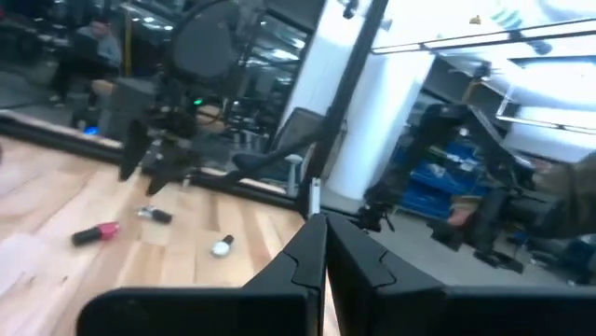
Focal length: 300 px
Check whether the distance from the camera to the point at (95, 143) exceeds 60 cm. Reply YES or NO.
YES

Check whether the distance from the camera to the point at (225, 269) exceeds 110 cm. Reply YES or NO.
NO

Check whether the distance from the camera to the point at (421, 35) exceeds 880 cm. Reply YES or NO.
NO

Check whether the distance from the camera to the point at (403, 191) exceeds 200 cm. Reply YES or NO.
NO

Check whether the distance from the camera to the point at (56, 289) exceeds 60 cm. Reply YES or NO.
NO

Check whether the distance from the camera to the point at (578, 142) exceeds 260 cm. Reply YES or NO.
YES

